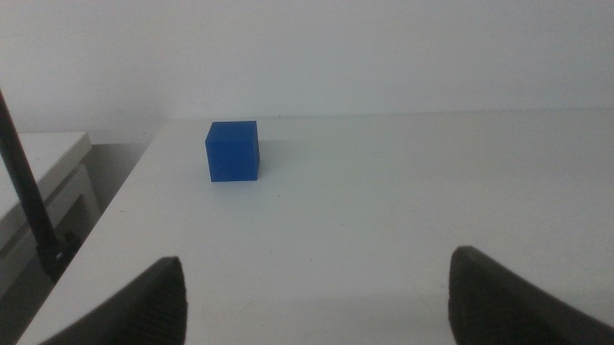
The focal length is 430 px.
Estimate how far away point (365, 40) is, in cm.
59.9
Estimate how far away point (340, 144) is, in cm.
57.1
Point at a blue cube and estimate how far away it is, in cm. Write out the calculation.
Pixel: (233, 150)
Edges: (231, 122), (233, 181)
Size in the image = sqrt((233 - 231)^2 + (181 - 122)^2) = 59 px
Real size: about 7.1 cm
Depth = focal length * real size / size in the image = 430 * 7.1 / 59 = 51.7 cm
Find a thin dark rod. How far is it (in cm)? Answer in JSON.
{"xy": [28, 207], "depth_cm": 45.0}
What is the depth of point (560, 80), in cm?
62.1
